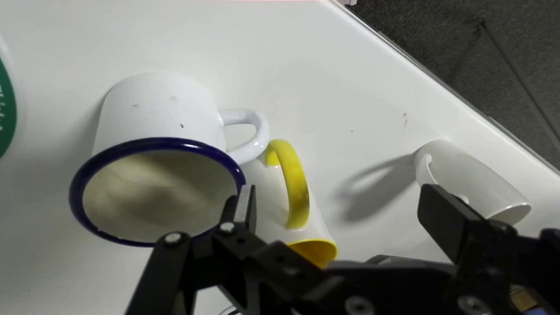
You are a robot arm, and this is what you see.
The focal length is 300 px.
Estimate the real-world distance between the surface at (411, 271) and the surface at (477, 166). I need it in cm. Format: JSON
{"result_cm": 26.5}
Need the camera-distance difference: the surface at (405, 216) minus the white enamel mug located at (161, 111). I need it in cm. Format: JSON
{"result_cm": 29.2}
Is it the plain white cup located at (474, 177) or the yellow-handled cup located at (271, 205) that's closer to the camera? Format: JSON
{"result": "yellow-handled cup"}
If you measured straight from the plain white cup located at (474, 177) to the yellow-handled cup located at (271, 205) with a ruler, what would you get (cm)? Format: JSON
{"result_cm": 20.3}
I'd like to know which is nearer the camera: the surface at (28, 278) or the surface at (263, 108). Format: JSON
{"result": "surface at (263, 108)"}
